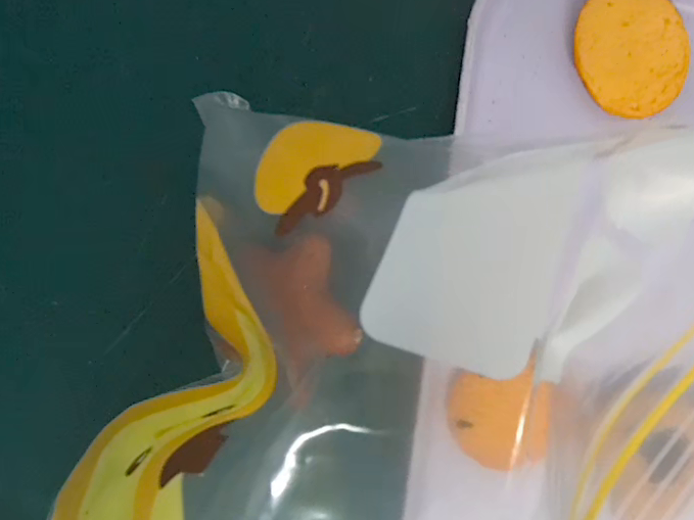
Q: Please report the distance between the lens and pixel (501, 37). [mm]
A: ~235 millimeters
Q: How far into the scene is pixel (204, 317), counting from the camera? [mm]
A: ~246 millimeters
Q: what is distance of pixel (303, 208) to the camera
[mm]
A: ~241 millimeters
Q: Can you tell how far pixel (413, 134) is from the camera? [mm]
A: ~240 millimeters
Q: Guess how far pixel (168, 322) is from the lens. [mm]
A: ~248 millimeters
